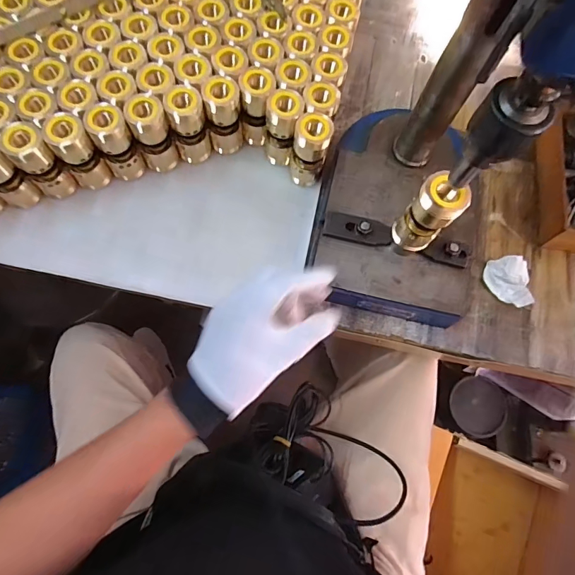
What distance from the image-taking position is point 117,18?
0.48 m

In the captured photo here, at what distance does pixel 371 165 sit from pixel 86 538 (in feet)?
1.50

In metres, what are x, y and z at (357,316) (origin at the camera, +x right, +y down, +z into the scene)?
(0.082, 0.034, 0.479)

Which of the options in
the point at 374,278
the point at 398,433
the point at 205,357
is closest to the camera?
the point at 205,357

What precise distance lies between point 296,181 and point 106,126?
227 mm

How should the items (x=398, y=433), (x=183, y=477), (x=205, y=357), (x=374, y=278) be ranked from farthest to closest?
(x=398, y=433) → (x=183, y=477) → (x=374, y=278) → (x=205, y=357)

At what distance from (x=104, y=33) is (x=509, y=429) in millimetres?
1226

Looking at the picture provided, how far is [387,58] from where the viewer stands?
0.59 metres

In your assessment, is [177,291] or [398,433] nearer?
[177,291]

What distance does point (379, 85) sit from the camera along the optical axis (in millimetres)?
575

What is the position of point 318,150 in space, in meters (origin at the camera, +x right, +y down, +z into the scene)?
(0.034, -0.152, 0.455)

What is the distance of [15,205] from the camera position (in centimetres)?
48.7

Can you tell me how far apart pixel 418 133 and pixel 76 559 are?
0.50m

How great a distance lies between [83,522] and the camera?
0.32 meters

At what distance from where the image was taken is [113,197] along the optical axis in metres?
0.49

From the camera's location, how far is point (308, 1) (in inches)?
19.71

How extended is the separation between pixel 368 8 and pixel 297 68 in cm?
25.9

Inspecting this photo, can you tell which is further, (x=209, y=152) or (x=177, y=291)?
(x=209, y=152)

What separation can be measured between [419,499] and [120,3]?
0.71m

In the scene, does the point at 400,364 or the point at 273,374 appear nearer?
the point at 273,374

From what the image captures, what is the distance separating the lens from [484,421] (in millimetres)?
1073

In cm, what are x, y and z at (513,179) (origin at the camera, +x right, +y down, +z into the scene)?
(29.9, -14.3, 54.4)

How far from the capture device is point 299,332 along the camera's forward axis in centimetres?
34.7
